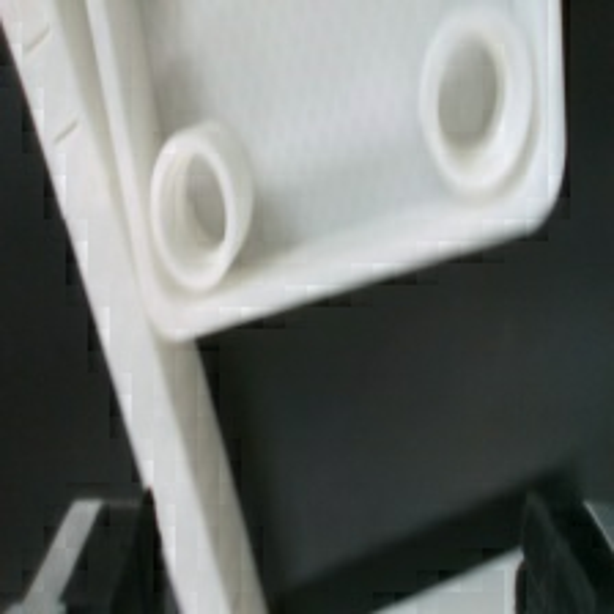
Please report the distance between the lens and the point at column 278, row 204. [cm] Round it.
18 cm
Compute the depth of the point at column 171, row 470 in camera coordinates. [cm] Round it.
18 cm
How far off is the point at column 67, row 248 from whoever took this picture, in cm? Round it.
20 cm
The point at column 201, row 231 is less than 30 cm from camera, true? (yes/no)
yes
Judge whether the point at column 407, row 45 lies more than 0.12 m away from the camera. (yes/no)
yes
